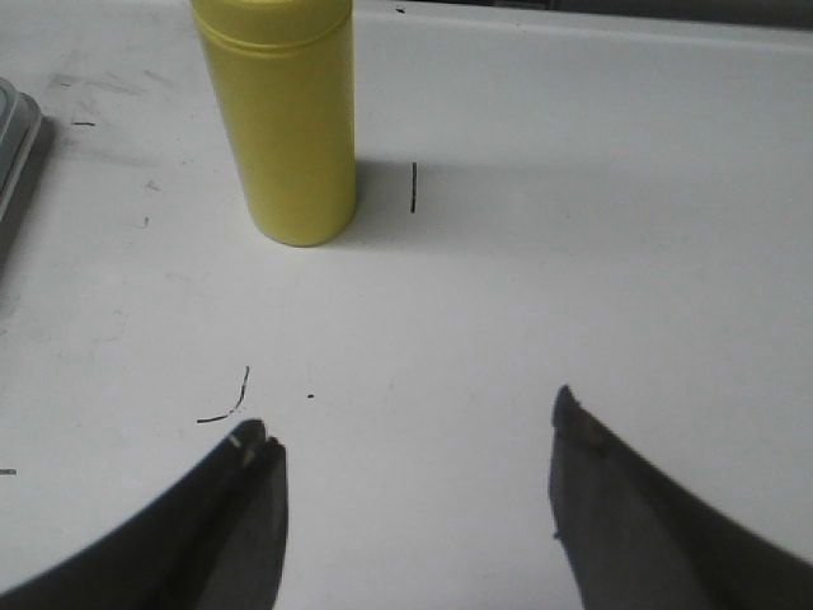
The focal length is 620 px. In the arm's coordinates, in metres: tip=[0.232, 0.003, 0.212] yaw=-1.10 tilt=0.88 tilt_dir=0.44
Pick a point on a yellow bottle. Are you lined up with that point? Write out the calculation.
Yellow bottle: at (277, 54)
Where the gripper would land if lowered vertically: (404, 573)
Offset right in the image ≈ -0.047 m
Offset up in the image ≈ 0.163 m
Image right, in the arm's axes = (cos(yaw), sin(yaw)) = (cos(-1.10), sin(-1.10)) = (0.454, -0.891)
Image up, in the arm's axes = (-sin(yaw), cos(yaw)) = (0.891, 0.454)
Move = offset right * image right + offset up * image up = -0.047 * (0.454, -0.891) + 0.163 * (0.891, 0.454) = (0.124, 0.116) m
Target = tip + move = (0.232, 0.003) + (0.124, 0.116) = (0.356, 0.119) m
Length of the move = sqrt(0.124^2 + 0.116^2) = 0.170 m
Lined up (within 0.02 m)? 0.170 >= 0.02, so no
